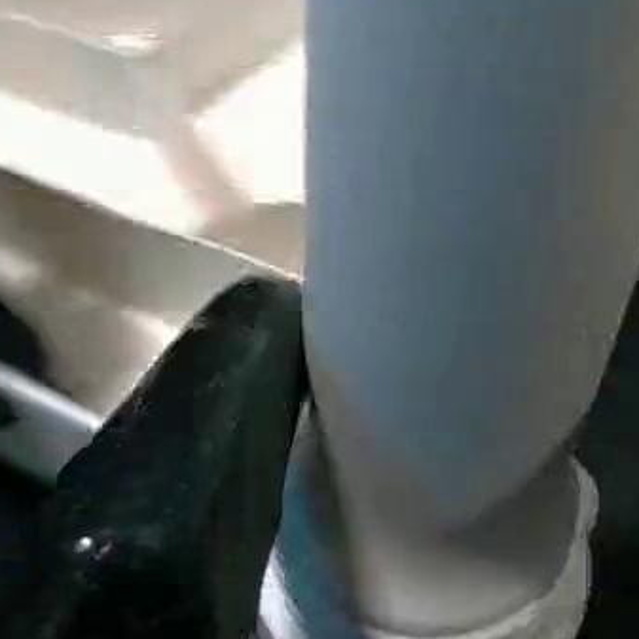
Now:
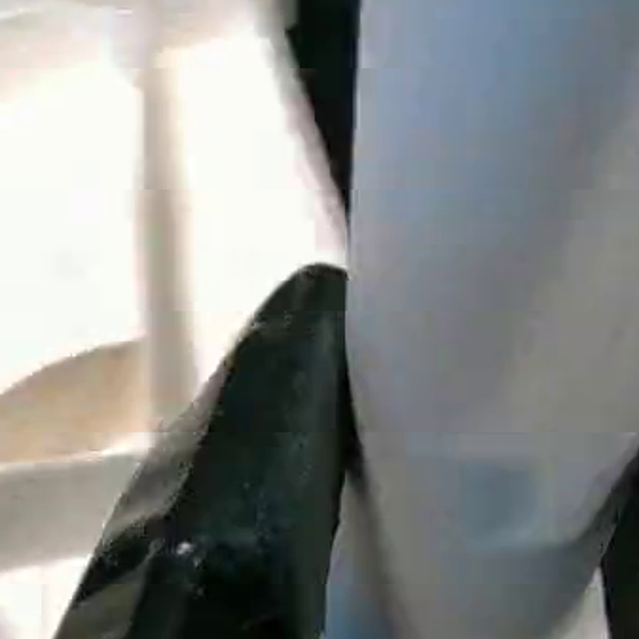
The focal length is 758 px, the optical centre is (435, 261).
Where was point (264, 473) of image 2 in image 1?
on the gripper
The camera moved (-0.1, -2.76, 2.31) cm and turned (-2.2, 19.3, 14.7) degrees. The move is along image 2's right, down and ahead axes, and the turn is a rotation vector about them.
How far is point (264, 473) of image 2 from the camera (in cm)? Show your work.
In image 1: it moves with the camera, so can't triangulate
Depth by eye: about 5.5 cm
